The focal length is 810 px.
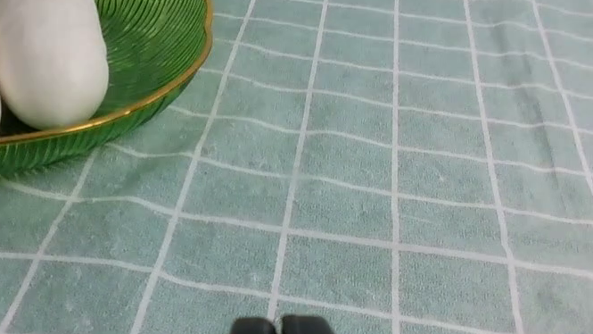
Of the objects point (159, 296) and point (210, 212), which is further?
point (210, 212)

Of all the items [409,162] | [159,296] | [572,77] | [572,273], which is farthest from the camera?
[572,77]

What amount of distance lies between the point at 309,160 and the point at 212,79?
0.293ft

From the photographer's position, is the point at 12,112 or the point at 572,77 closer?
the point at 12,112

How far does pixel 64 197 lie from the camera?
14.07 inches

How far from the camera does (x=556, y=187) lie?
409 millimetres

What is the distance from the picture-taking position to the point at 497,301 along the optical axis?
33.8cm

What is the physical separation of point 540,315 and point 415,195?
8.4cm

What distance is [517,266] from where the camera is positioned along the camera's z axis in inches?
14.02

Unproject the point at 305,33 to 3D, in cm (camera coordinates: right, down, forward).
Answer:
(0.6, -8.6, 52.3)

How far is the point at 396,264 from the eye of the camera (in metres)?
0.348

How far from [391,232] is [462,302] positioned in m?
0.047

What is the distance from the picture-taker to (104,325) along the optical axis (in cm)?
30.1

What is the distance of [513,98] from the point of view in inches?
18.85

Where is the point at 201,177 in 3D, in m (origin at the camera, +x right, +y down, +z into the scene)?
(-0.045, 0.005, 0.382)

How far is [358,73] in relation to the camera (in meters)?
0.484

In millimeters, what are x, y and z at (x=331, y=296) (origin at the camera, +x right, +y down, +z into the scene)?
(14, 52, 328)

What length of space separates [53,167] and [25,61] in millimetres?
51

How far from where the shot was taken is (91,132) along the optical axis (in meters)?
0.345

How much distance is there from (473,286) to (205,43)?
18.1 centimetres

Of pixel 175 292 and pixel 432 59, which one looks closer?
pixel 175 292

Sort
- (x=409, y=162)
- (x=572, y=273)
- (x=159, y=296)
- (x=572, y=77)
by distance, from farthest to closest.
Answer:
(x=572, y=77) > (x=409, y=162) > (x=572, y=273) > (x=159, y=296)
